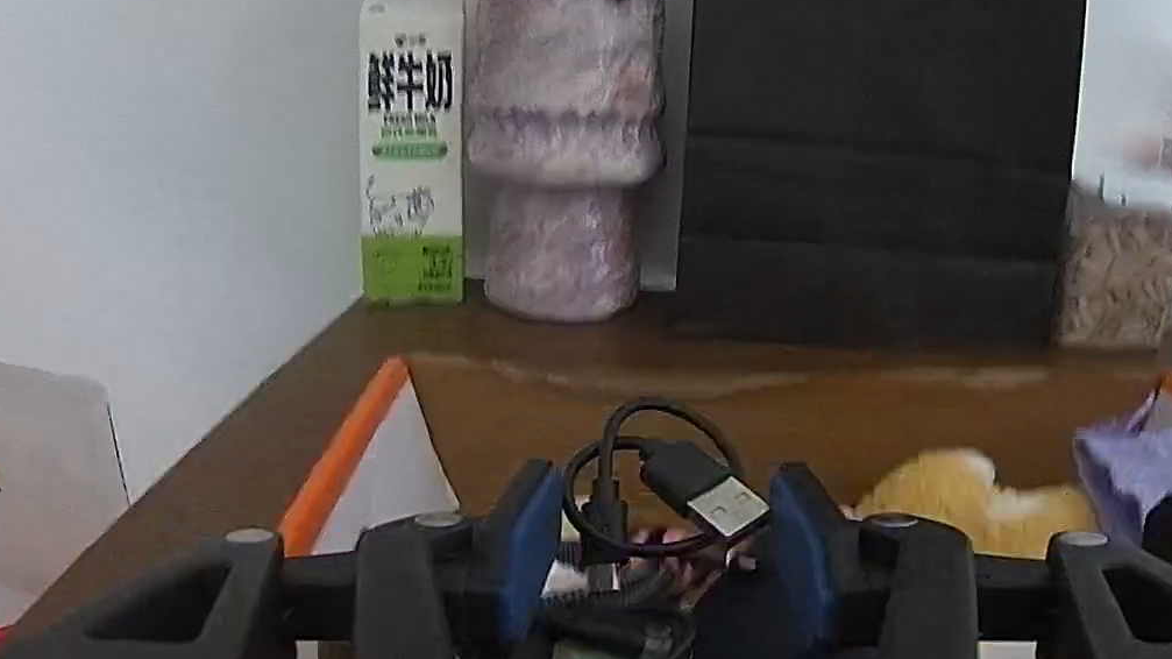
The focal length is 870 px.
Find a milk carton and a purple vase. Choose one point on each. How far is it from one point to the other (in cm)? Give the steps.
Milk carton: at (414, 6), depth: about 54.7 cm
Purple vase: at (562, 111), depth: about 52.6 cm
Offset in the image plane: about 13.1 cm
Depth offset = 54.7 - 52.6 = 2.1 cm
Distance = sqrt(offset in the image plane^2 + depth offset^2) = sqrt(13.1^2 + 2.1^2) = 13.3 cm
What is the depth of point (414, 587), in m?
0.08
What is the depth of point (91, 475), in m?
0.78
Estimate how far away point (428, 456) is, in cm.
31.9
